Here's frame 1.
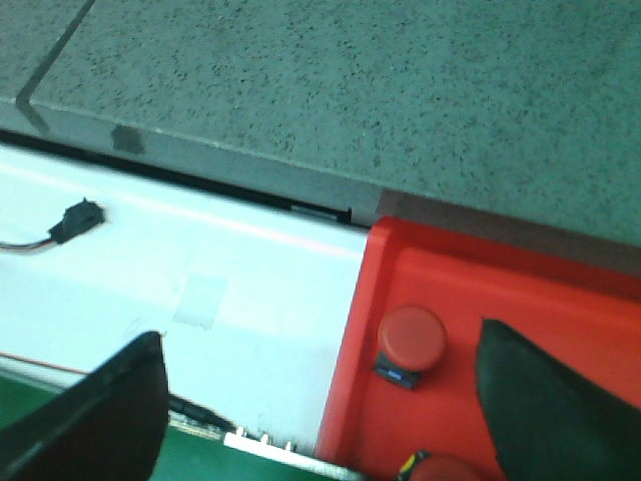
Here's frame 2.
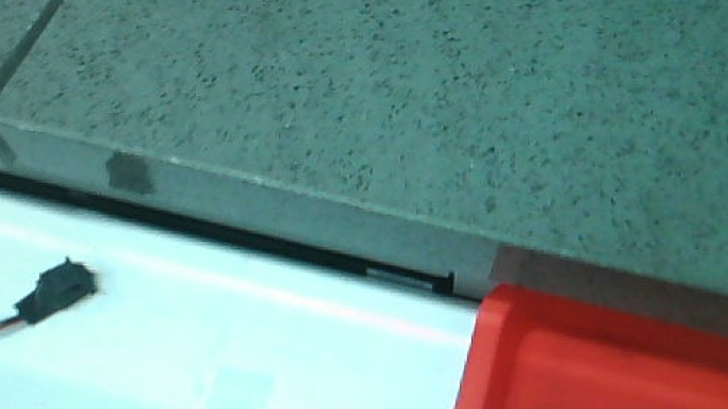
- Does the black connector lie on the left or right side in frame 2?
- left
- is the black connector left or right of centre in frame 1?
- left
